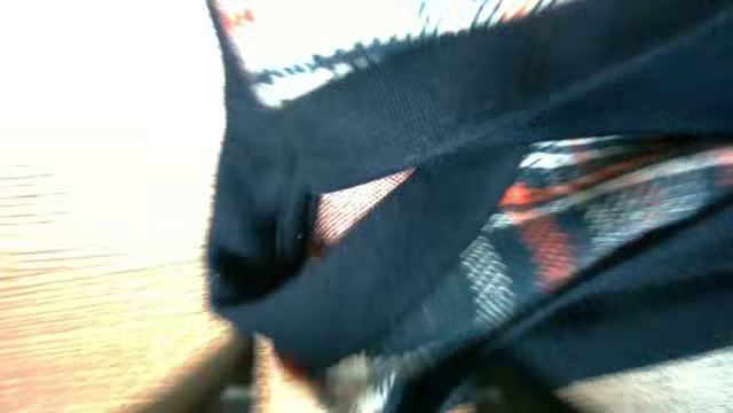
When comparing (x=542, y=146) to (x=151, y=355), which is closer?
(x=542, y=146)

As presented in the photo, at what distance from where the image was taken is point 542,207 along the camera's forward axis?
0.278 ft

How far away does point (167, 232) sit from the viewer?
0.108 m

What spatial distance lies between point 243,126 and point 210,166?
19 mm

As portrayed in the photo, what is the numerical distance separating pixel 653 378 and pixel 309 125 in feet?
0.418

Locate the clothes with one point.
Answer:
(435, 230)

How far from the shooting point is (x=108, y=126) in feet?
0.321

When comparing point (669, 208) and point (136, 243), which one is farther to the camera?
point (136, 243)

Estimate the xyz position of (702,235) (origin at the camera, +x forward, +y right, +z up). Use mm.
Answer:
(84, 77, -6)

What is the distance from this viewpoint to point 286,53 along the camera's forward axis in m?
0.085

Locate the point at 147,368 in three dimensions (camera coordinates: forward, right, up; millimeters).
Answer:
(127, -76, -56)

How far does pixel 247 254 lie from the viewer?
88mm

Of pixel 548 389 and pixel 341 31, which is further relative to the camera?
pixel 341 31

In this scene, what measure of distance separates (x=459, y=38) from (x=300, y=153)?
4.4 centimetres

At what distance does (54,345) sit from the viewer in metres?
0.127

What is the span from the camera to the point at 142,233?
10.8 centimetres

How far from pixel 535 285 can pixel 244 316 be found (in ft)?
0.215

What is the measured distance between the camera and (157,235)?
0.356 ft
